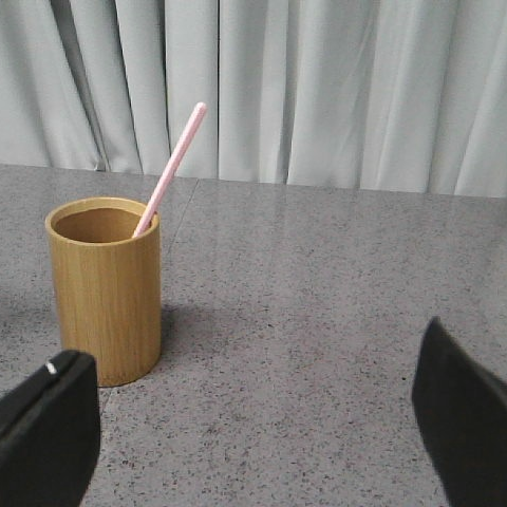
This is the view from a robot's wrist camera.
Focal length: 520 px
[request] Cutting the print down the middle and keeping only the left piece, would you still have most of the tan bamboo holder located at (106, 269)? Return JSON.
[reply] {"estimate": "yes"}
[request] Of the two upright gridlines in a rule-of-thirds overlay, which one, right or left, is more distant from the tan bamboo holder located at (106, 269)? Return JSON.
[reply] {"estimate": "right"}
